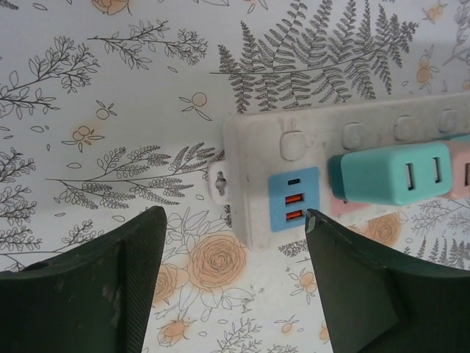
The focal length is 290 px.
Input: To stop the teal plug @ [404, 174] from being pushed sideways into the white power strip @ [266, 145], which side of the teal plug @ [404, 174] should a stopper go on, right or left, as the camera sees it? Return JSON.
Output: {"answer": "left"}
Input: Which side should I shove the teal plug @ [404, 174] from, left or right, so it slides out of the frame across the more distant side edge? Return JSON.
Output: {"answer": "right"}
